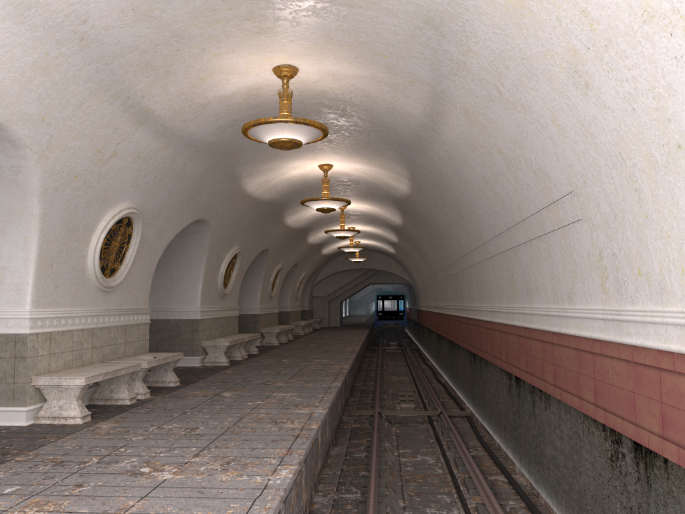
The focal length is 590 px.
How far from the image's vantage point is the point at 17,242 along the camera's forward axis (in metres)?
6.41

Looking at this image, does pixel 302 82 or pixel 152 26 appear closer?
pixel 152 26

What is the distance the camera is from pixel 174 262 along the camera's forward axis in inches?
486

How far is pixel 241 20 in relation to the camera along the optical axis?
5.71m

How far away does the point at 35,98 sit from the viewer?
5.30 metres

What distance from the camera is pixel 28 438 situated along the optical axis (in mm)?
5723

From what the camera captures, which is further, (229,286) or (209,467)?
(229,286)

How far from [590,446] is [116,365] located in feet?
18.5

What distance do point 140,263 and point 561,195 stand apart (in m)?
6.44

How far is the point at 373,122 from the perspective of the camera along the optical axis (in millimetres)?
8468

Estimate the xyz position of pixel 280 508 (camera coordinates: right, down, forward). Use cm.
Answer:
(-41, 165, 390)

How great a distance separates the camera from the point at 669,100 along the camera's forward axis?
312 cm

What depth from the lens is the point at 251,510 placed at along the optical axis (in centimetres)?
367

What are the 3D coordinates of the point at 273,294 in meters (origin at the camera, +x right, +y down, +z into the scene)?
(-2.36, 1.29, 20.20)

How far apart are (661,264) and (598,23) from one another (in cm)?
150

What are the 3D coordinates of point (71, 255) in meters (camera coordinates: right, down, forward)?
(-3.27, -0.02, 7.15)

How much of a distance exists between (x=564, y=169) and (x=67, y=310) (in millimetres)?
5810

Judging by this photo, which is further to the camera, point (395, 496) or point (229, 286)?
point (229, 286)

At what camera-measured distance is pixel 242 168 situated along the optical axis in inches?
409

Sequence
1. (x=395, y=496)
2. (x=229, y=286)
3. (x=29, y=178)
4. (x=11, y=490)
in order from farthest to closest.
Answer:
(x=229, y=286)
(x=395, y=496)
(x=29, y=178)
(x=11, y=490)

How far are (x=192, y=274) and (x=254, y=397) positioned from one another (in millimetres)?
4928

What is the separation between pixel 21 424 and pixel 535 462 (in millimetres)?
5957

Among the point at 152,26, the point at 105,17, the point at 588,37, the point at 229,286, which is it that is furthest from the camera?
the point at 229,286
